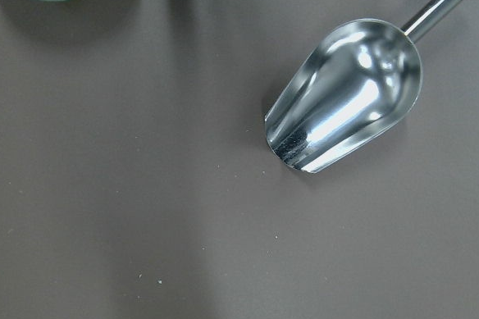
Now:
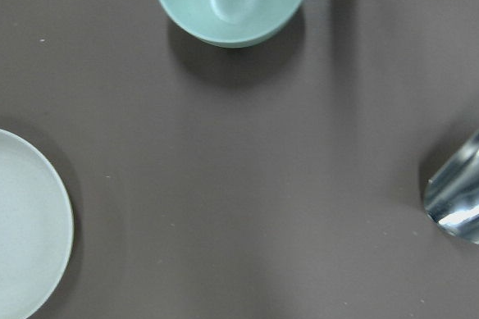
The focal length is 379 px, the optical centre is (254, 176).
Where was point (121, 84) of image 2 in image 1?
out of view
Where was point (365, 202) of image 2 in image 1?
[214, 147]
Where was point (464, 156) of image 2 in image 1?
[296, 89]
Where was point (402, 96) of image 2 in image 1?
[240, 39]
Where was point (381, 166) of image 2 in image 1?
[226, 109]
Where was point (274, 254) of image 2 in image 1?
[129, 209]
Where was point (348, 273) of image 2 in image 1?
[204, 219]
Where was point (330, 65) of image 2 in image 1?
[167, 14]
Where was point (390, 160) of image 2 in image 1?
[234, 103]
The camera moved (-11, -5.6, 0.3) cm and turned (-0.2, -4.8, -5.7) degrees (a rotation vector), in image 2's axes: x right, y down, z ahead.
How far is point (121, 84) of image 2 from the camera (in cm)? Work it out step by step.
In image 1: out of view, so can't triangulate
Estimated depth ≈ 38.1 cm
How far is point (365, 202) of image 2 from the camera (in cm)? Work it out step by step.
In image 1: (214, 147)
Lens distortion: small
Without the rotation = (214, 147) rotated by (0.2, 4.8, 5.7) degrees = (249, 144)
Parallax in x = 249 - 365 = -116 px
Pixels from centre = 249 - 254 = -5 px
Depth = (focal length * move right - pixels from centre * move ahead) / parallax = (379 * (-11) - (-5) * 0.3) / (-116) = (-4169 - (-1.5)) / (-116) = -4167.5 / (-116) = 35.9 cm
